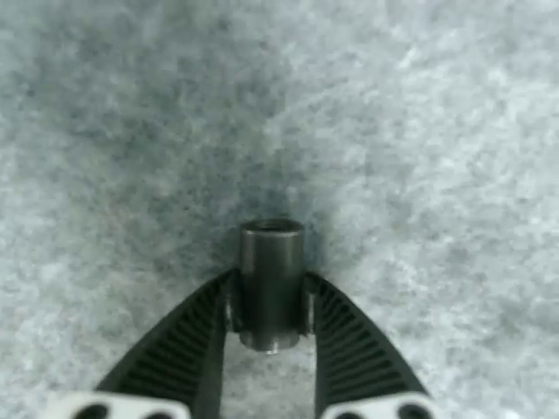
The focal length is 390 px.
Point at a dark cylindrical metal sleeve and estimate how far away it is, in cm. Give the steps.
Pixel: (272, 253)
Opposite edges: (272, 219), (272, 352)
Apparent span = 352 - 219 = 133 px
Physical span ~ 3.6 cm
Distance = focal length * physical span / apparent span = 390 * 3.6 / 133 = 10.6 cm
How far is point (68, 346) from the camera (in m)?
0.13
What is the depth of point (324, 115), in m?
0.11
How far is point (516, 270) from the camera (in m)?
0.11
